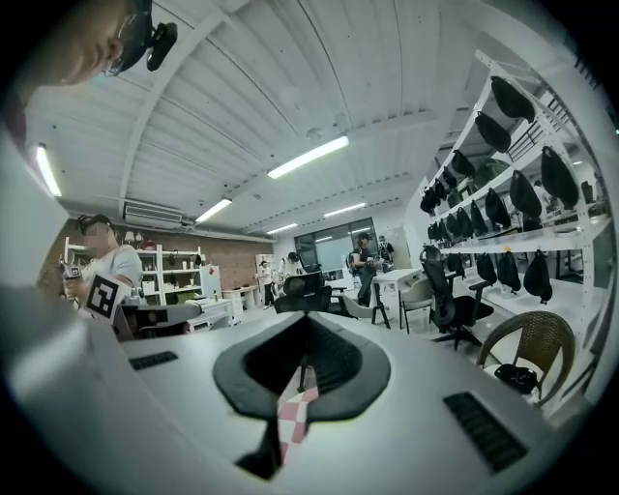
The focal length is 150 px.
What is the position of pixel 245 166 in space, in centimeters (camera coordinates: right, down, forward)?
(-105.3, -124.0, 212.9)

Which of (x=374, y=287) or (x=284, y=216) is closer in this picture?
(x=374, y=287)

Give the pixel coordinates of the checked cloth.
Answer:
[290,422]

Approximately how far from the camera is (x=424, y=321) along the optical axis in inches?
66.59

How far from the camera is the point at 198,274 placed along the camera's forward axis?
10.151 ft

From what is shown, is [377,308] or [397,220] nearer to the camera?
[377,308]

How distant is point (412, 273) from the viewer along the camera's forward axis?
202.7 cm

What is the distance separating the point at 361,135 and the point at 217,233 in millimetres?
4363

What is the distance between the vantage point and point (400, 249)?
406.1 cm

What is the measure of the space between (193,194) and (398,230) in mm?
5445

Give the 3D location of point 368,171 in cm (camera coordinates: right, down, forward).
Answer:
(125.8, -151.7, 283.2)

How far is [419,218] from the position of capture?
3743 mm

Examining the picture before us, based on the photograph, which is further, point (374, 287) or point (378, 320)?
point (374, 287)

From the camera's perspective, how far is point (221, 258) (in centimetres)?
417.6

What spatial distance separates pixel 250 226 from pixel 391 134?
4581 mm

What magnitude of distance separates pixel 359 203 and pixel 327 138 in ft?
7.366

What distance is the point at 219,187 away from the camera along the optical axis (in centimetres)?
246.2

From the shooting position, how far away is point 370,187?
3.369 meters
